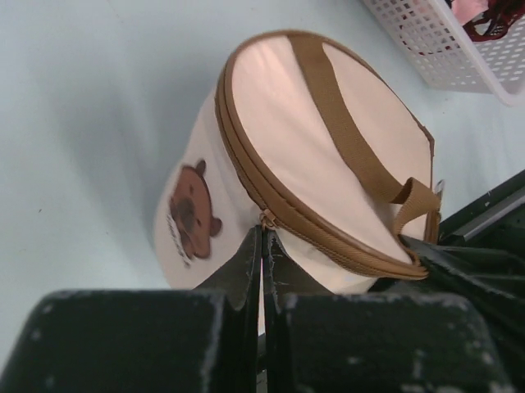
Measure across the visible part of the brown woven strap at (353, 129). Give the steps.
Physical size ≈ 13.5 cm
Edges: (289, 38), (416, 217)
Size in pixels = √((416 − 289)² + (217 − 38)²) = 219 px
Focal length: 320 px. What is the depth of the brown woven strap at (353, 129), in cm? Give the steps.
Depth = focal length × physical size / size in pixels = 320 × 13.5 / 219 = 19.7 cm
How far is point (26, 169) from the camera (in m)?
0.266
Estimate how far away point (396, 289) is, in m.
0.167
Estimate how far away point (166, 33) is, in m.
0.302
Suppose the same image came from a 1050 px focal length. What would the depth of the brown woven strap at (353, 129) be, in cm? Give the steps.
Depth = focal length × physical size / size in pixels = 1050 × 13.5 / 219 = 64.7 cm
